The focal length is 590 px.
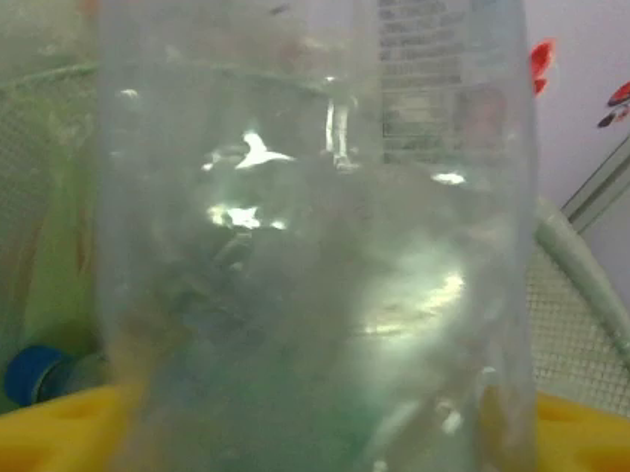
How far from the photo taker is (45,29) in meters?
0.20

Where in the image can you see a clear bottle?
(306, 209)

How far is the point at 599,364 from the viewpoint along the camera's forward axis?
21.5 cm

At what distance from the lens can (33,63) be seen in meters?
0.19

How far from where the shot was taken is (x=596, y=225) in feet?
2.34

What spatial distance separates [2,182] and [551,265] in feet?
0.69

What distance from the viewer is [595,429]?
75mm

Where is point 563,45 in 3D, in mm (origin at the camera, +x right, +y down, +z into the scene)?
(182, -140, 421)

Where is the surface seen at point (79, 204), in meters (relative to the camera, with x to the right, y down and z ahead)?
(-0.102, -0.014, 0.252)

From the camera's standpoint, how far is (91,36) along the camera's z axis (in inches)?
8.26

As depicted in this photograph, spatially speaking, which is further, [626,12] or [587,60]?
[587,60]

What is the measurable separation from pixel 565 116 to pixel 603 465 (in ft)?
1.64

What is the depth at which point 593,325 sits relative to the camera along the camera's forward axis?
220mm

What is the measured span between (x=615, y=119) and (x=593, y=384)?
448 millimetres

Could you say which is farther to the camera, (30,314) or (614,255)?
(614,255)

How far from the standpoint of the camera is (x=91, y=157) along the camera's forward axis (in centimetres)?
23.2

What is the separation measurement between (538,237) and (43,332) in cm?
24.4

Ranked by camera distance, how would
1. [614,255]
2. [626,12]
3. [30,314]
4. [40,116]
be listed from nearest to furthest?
[40,116] → [30,314] → [626,12] → [614,255]
